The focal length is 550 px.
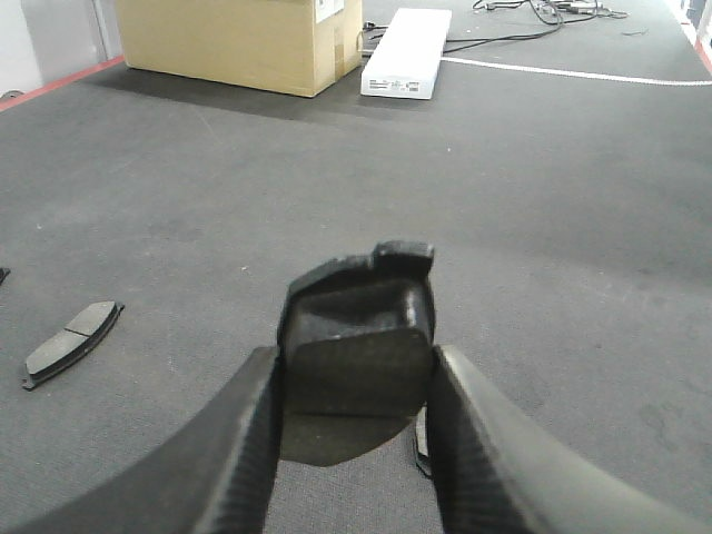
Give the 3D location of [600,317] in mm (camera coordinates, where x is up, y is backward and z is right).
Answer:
(-70, -566, 250)

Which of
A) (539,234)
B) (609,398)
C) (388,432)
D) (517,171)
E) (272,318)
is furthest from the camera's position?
(517,171)

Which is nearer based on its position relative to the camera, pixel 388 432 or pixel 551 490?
pixel 551 490

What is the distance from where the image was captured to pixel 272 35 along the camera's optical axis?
1042 millimetres

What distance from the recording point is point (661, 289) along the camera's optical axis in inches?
23.81

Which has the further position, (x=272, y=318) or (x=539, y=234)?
(x=539, y=234)

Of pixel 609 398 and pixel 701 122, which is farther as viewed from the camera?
pixel 701 122

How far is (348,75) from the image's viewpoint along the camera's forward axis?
120.8cm

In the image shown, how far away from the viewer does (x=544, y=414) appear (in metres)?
0.464

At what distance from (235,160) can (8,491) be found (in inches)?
21.86

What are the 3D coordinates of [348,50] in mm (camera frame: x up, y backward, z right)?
(427, -1183, -14)

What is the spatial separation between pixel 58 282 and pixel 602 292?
0.592m

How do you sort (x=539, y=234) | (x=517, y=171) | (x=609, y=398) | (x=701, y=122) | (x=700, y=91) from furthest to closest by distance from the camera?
(x=700, y=91) → (x=701, y=122) → (x=517, y=171) → (x=539, y=234) → (x=609, y=398)

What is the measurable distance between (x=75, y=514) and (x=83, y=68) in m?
1.406

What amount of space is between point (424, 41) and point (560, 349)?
0.914 metres

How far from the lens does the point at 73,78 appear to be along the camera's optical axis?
3.866ft

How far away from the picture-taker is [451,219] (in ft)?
2.360

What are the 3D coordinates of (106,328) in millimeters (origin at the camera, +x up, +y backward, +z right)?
(-77, -538, -242)

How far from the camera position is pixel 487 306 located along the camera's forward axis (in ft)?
1.894

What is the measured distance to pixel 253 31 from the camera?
105.2 centimetres

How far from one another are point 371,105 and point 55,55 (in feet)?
2.279

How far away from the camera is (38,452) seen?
1.419ft

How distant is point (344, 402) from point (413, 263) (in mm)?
35
